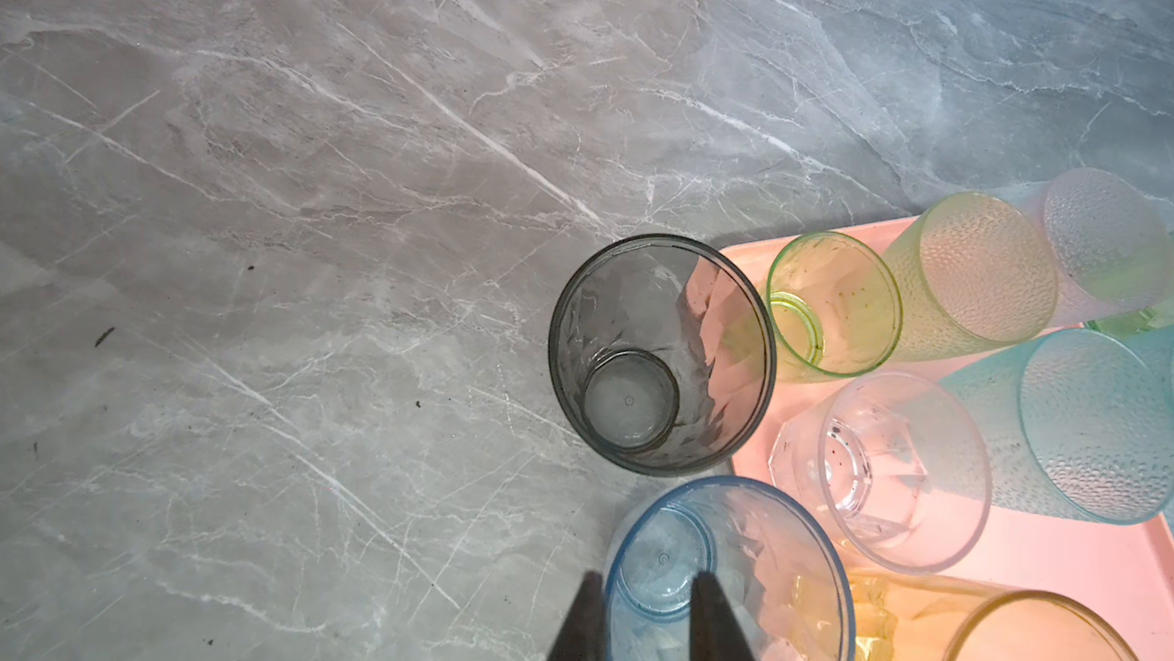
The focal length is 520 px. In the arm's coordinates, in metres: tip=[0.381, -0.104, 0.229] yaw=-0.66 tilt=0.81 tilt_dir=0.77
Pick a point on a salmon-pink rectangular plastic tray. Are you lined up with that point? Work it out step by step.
Salmon-pink rectangular plastic tray: pixel (1114, 565)
Where the gripper would land if lowered straight down: (619, 559)
Gap right in the image ≈ 0.327 m
Gap up in the image ≈ -0.021 m
Image right, in the arm's axes = (cos(yaw), sin(yaw)) = (cos(-0.66), sin(-0.66)) = (0.790, -0.613)
Image up, in the arm's axes = (-sin(yaw), cos(yaw)) = (0.613, 0.790)
Move = gap right × image right + gap up × image up = 0.327 × (0.790, -0.613) + (-0.021) × (0.613, 0.790) = (0.245, -0.217) m
Goal = tip + move = (0.381, -0.104) + (0.245, -0.217) = (0.626, -0.321) m
Distance to move = √(0.245² + (-0.217)²) = 0.327 m
Lined up (within 0.02 m)? 0.327 ≥ 0.02, so no
